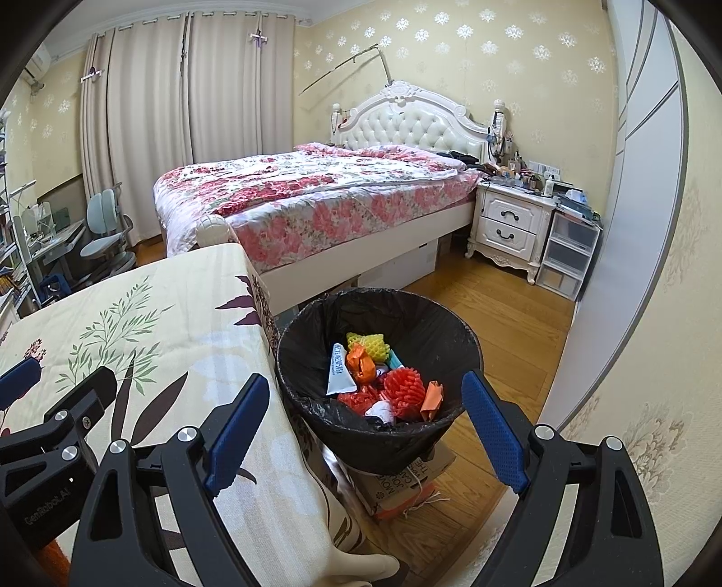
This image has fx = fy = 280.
Which is farther out, the spot at (471,483) or the spot at (177,301)?
Options: the spot at (471,483) | the spot at (177,301)
the spot at (471,483)
Seen from the camera, which is farther off, the spot at (503,175) or the spot at (194,222)?
Options: the spot at (503,175) | the spot at (194,222)
the spot at (503,175)
Looking at this photo, what's the depth of the spot at (432,532)?
Options: 944 mm | 532 mm | 1675 mm | 2972 mm
532 mm
Range to the spot at (515,262)?
Options: 2579 mm | 1621 mm | 640 mm | 1019 mm
1621 mm
In three-dimensional space, how far apart are the spot at (432,532) and the spot at (194,222)?
Options: 2994 mm | 1064 mm | 635 mm | 1785 mm
1064 mm
So how far away from us is the spot at (193,210) in this picture?
Options: 688 mm | 311 mm | 463 mm
688 mm
